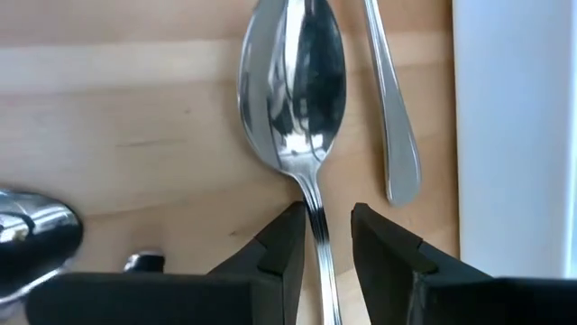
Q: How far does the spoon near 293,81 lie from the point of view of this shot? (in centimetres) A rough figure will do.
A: ~8 cm
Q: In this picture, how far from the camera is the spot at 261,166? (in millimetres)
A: ~90 mm
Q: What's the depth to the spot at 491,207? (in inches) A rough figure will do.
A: ~5 in
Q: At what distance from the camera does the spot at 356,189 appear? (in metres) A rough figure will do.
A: ~0.11 m
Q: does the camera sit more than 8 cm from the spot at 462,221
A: yes
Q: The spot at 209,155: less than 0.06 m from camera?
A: no
